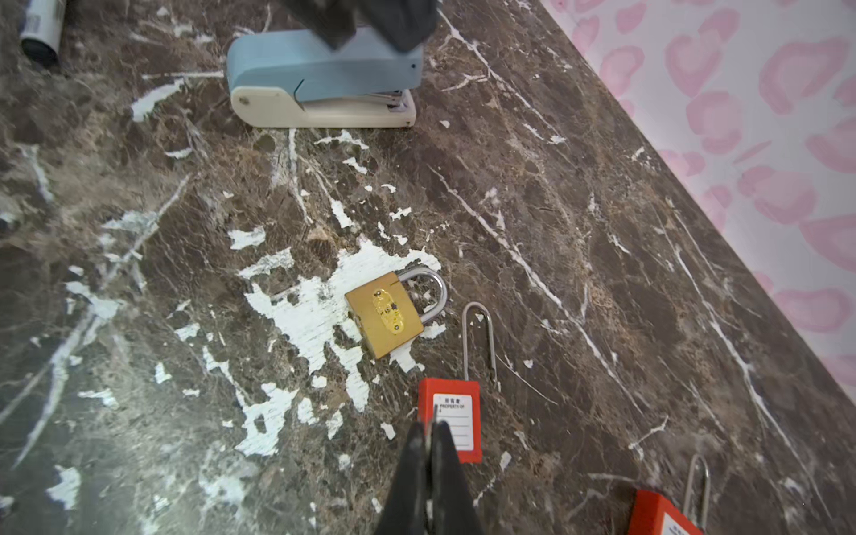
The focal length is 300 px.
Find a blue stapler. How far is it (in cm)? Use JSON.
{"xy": [298, 84], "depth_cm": 22.6}
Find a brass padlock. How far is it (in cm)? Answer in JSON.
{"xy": [390, 322], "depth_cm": 20.5}
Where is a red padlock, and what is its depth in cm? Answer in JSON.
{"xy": [450, 404], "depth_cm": 19.4}
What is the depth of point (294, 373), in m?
0.19
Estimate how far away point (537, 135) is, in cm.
34.8
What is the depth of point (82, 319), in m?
0.17
